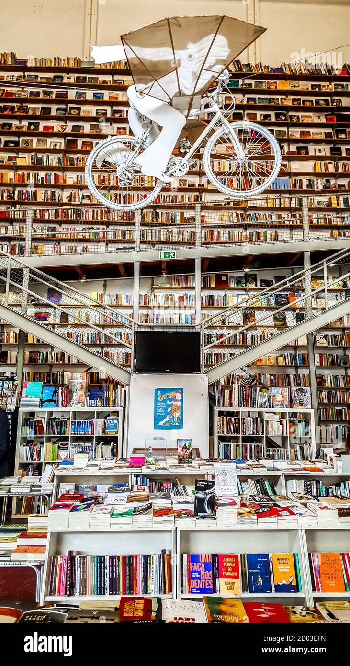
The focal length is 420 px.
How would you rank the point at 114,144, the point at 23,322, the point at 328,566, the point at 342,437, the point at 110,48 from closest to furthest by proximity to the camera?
the point at 328,566 < the point at 110,48 < the point at 114,144 < the point at 23,322 < the point at 342,437

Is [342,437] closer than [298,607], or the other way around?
[298,607]

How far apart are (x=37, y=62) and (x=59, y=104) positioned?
31.8 inches

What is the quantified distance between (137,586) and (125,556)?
0.50 ft

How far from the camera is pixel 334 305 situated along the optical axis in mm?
5402

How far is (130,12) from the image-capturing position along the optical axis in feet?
21.2

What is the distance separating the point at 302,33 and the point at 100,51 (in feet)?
17.8

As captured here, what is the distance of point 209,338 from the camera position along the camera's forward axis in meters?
6.91

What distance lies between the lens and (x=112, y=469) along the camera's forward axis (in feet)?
10.9

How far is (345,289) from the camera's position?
7016 mm

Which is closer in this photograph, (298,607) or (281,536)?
(298,607)

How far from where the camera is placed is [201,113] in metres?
3.25

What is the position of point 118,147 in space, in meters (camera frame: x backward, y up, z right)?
(-3.57, 1.56, -0.48)

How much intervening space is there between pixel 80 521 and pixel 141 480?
1.06m

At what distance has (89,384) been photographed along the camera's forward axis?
678 centimetres

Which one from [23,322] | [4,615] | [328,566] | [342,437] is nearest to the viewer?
[4,615]

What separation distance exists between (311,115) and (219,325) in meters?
4.32

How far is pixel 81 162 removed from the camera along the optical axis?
24.2ft

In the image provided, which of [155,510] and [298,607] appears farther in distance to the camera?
[155,510]

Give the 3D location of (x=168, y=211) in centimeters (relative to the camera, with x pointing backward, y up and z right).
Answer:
(-729, 210, -11)

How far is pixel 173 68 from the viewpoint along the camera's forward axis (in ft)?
9.12

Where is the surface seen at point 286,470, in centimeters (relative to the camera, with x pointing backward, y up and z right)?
(-346, -112, 91)

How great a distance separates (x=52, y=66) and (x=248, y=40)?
6.16 m
